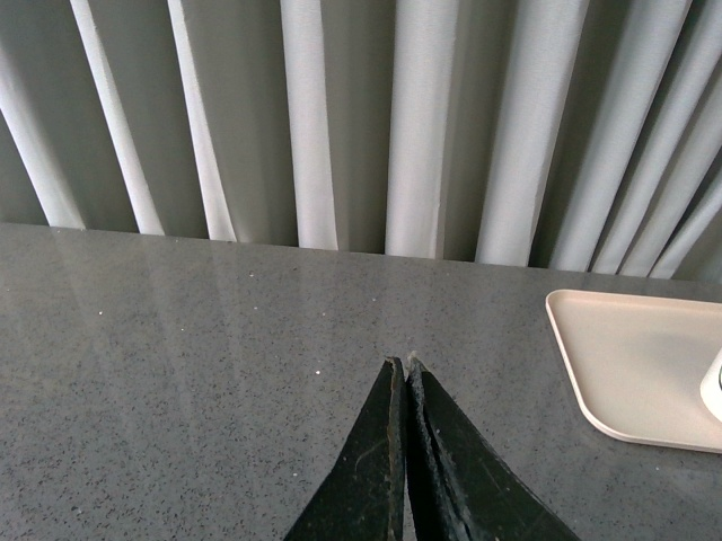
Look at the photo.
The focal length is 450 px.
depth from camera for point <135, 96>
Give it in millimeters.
573
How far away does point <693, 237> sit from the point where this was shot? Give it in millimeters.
561
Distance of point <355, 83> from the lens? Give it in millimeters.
545
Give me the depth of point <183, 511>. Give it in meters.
0.32
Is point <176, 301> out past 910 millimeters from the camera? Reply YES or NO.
NO
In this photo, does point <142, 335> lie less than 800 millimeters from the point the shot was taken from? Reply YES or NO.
YES
